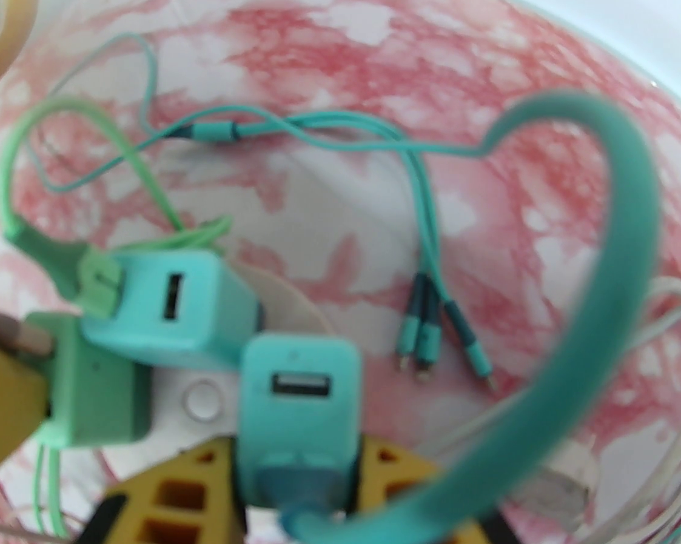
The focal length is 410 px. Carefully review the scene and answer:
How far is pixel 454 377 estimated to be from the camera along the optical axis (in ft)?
0.489

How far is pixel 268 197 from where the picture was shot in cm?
17.8

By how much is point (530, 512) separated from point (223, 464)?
0.133 meters

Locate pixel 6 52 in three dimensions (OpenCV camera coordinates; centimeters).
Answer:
(-37.4, -25.5, 27.7)

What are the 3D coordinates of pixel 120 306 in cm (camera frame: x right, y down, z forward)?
(-5.4, 0.9, 9.0)

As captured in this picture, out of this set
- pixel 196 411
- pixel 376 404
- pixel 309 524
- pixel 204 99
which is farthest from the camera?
pixel 204 99

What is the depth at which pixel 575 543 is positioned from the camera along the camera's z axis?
0.393 ft

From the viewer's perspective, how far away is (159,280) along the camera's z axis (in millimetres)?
91

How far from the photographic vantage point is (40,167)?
0.203 meters

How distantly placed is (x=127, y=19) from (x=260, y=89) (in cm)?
17.1

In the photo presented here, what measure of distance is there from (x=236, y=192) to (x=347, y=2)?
0.495ft

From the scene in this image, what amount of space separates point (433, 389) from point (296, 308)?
0.063m

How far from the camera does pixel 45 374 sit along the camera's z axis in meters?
0.085

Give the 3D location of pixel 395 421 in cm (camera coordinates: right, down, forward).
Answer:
(2.2, 5.7, 14.6)

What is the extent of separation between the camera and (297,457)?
73 millimetres

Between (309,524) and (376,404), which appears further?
(376,404)

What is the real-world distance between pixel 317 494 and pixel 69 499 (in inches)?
6.58

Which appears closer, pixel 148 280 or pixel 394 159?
pixel 148 280

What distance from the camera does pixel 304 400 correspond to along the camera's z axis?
0.261 ft

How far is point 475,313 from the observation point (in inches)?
6.12

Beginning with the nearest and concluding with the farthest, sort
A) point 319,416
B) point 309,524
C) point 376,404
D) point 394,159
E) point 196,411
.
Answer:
point 309,524
point 319,416
point 196,411
point 376,404
point 394,159

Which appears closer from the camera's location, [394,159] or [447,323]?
[447,323]

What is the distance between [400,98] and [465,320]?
0.372ft
